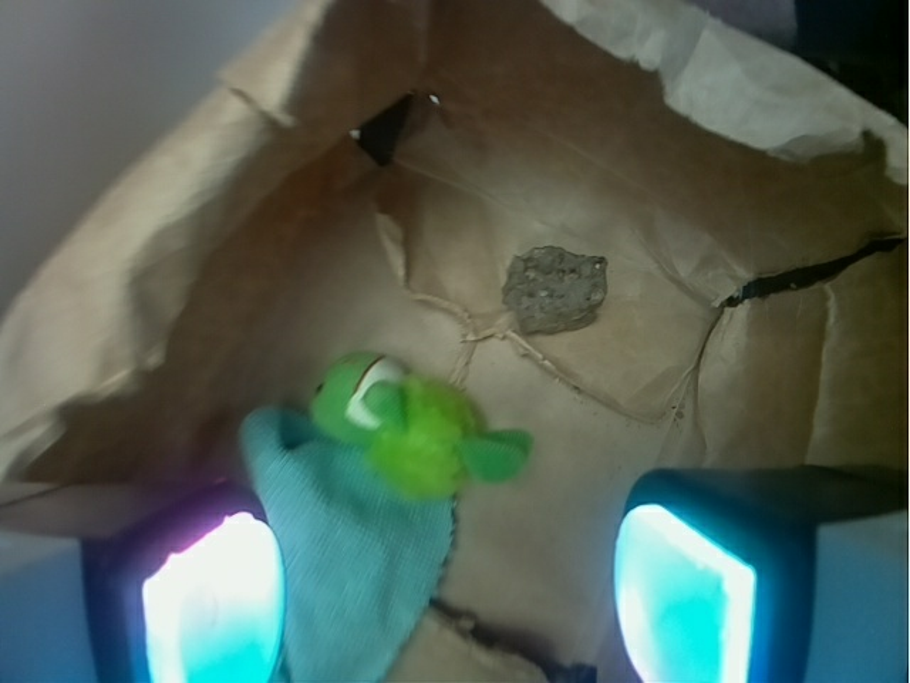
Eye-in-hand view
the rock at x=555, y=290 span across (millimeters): 40
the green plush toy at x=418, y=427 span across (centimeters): 4.0
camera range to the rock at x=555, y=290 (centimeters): 18.0
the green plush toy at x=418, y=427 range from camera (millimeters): 159
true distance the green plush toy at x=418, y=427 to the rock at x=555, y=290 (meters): 0.074
